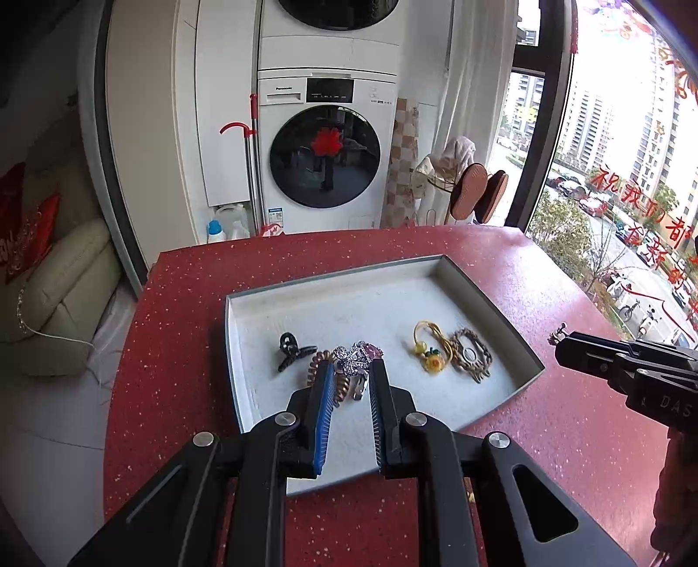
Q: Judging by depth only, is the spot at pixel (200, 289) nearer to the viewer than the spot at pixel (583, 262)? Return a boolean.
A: True
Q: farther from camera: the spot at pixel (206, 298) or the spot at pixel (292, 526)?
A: spot at pixel (206, 298)
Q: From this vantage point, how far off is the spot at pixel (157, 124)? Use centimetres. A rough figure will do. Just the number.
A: 54
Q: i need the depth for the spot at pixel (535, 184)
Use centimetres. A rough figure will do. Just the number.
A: 87
